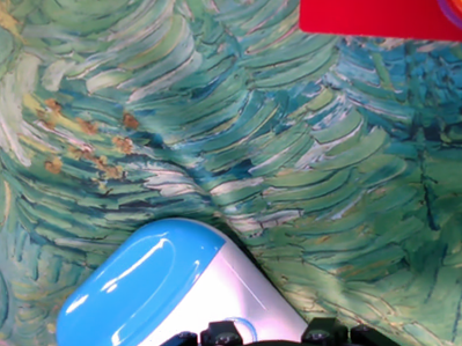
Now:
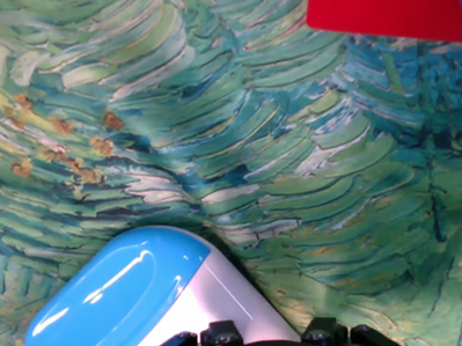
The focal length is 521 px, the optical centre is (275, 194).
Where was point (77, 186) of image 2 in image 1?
[101, 182]
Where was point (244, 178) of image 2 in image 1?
[249, 172]
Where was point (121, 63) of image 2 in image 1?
[136, 68]
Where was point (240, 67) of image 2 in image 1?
[242, 70]
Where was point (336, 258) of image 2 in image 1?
[336, 246]
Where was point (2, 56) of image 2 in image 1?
[35, 65]
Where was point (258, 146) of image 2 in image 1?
[261, 142]
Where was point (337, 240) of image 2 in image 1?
[337, 229]
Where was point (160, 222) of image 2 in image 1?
[177, 214]
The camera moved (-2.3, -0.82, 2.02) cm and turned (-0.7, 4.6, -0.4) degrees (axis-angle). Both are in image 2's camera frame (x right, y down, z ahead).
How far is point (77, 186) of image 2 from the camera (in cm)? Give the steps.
Match in image 1: (101, 182)
Lens distortion: small
Corrected for the turn = (101, 182) rotated by (0.7, -4.6, 0.4) degrees = (53, 174)
Disparity in x = 53 - 77 = -24 px
Pixels from centre = 53 - 275 = -222 px
Depth = (focal length × move right - pixels from centre × move ahead) / disparity = (521 × (-2.3) - (-222) × 2.02) / (-24) = (-1198.3 - (-448.44)) / (-24) = -749.86 / (-24) = 31.2 cm
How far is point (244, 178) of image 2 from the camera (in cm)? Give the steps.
Match in image 1: (249, 172)
Lens distortion: small
Corrected for the turn = (249, 172) rotated by (0.7, -4.6, 0.4) degrees = (207, 165)
Disparity in x = 207 - 244 = -37 px
Pixels from centre = 207 - 275 = -68 px
Depth = (focal length × move right - pixels from centre × move ahead) / disparity = (521 × (-2.3) - (-68) × 2.02) / (-37) = (-1198.3 - (-137.36)) / (-37) = -1060.94 / (-37) = 28.7 cm
